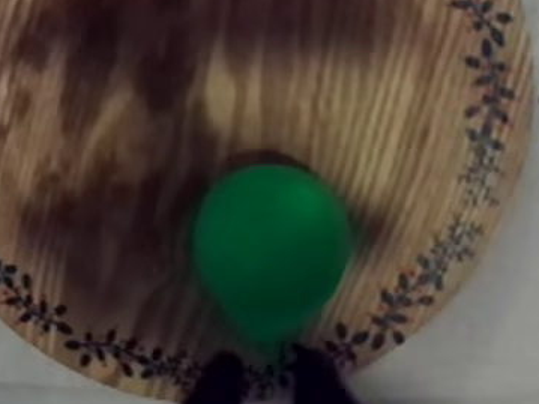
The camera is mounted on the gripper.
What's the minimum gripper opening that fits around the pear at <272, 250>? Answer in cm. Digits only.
6.3
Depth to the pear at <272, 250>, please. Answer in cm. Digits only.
22.5
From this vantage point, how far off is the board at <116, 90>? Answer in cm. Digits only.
25.3
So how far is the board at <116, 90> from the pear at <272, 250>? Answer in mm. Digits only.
106
